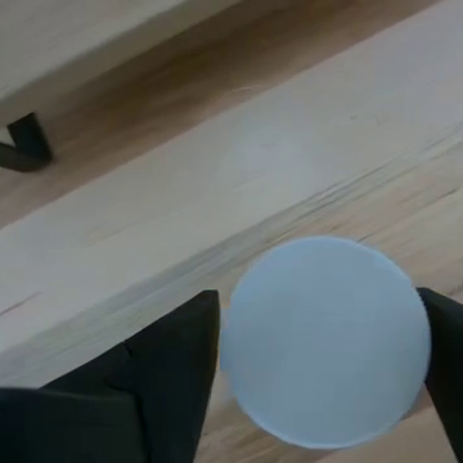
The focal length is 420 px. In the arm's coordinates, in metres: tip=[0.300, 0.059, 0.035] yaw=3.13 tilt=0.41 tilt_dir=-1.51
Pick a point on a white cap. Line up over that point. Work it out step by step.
White cap: at (323, 340)
Where the gripper would land: (314, 308)
Offset right in the image ≈ 0.002 m
Offset up in the image ≈ -0.006 m
Image right, in the arm's axes = (cos(yaw), sin(yaw)) = (cos(3.13), sin(3.13)) = (-1.000, 0.012)
Image up, in the arm's axes = (-sin(yaw), cos(yaw)) = (-0.012, -1.000)
Move = offset right × image right + offset up × image up = 0.002 × (-1.000, 0.012) + (-0.006) × (-0.012, -1.000) = (-0.002, 0.006) m
Target = tip + move = (0.300, 0.059) + (-0.002, 0.006) = (0.298, 0.065) m
Distance to move = √((-0.002)² + 0.006²) = 0.006 m
Lined up before the move (within 0.02 m)? 0.006 < 0.02, so yes
